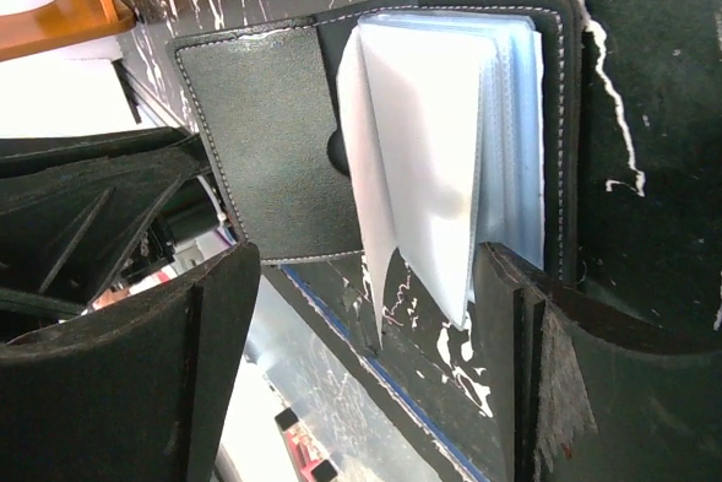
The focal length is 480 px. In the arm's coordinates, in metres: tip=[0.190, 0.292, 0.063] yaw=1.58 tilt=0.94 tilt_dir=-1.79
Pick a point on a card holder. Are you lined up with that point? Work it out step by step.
Card holder: at (259, 81)
Going straight down, the gripper lands at: (426, 217)
Offset right in the image ≈ -0.070 m
Offset up in the image ≈ 0.028 m
Image right, in the arm's axes = (cos(yaw), sin(yaw)) = (cos(1.58), sin(1.58)) = (-0.009, 1.000)
Image up, in the arm's axes = (-sin(yaw), cos(yaw)) = (-1.000, -0.009)
Move = offset right × image right + offset up × image up = -0.070 × (-0.009, 1.000) + 0.028 × (-1.000, -0.009) = (-0.027, -0.070) m
Target = tip + move = (0.190, 0.292) + (-0.027, -0.070) = (0.163, 0.222) m
Distance to move = √((-0.027)² + (-0.070)²) = 0.075 m
Lined up (within 0.02 m)? 0.075 ≥ 0.02, so no
